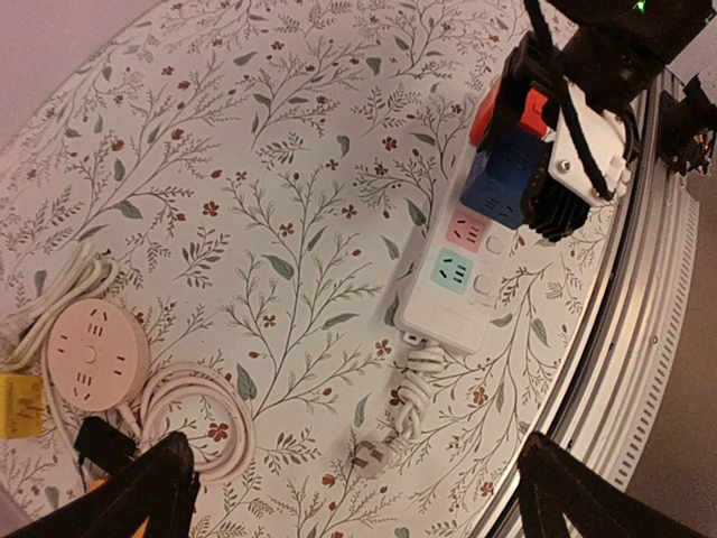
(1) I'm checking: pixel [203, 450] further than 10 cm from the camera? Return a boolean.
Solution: True
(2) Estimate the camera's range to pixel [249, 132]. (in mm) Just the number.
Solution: 381
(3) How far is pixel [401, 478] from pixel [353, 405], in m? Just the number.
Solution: 0.081
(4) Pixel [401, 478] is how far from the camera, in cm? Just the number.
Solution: 30.1
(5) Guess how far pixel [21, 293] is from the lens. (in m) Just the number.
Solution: 0.302
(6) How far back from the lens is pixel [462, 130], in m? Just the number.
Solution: 0.413
